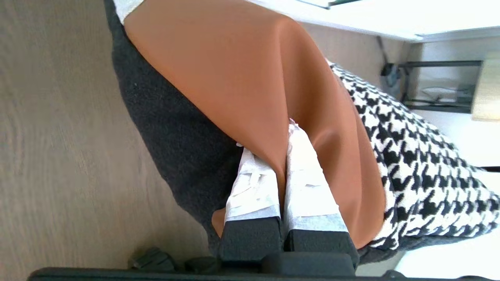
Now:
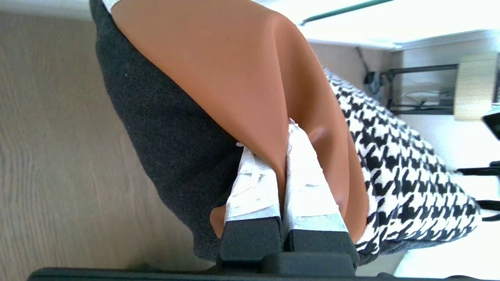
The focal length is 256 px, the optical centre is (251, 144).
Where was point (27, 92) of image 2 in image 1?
[41, 63]
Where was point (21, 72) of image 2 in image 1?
[35, 41]
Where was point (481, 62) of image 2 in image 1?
out of view
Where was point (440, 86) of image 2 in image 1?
[458, 83]
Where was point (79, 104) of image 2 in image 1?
[93, 79]
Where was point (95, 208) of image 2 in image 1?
[107, 188]
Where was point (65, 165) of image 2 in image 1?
[78, 142]
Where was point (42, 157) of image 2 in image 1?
[55, 133]
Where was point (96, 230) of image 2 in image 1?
[106, 210]
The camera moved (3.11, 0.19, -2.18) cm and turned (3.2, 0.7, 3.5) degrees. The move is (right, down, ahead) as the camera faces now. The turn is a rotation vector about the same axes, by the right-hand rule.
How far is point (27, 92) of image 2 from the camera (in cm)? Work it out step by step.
In image 1: (41, 63)
Lens distortion: small
Without the rotation = (41, 63) rotated by (-3.2, -0.7, -3.5) degrees = (35, 91)
Parallax in x = 35 - 27 = 8 px, too small to triangulate
Depth by eye: about 44.5 cm
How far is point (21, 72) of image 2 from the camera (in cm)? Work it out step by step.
In image 1: (35, 41)
Lens distortion: small
Without the rotation = (35, 41) rotated by (-3.2, -0.7, -3.5) degrees = (28, 69)
Parallax in x = 28 - 21 = 7 px, too small to triangulate
Depth by eye: about 43.5 cm
